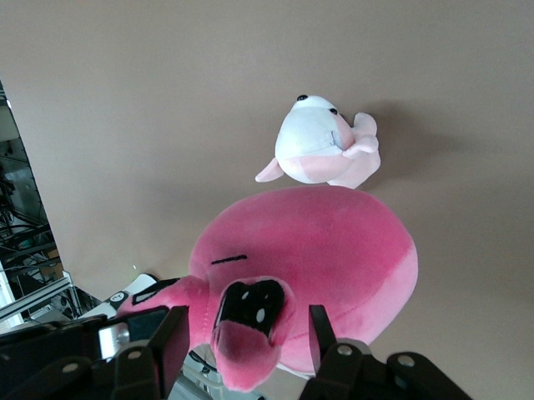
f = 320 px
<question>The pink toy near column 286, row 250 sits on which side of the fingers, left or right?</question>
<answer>right</answer>
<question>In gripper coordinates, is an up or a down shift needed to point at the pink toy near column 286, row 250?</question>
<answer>up</answer>
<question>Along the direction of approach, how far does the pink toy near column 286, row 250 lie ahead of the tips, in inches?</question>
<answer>roughly 1.3 in</answer>
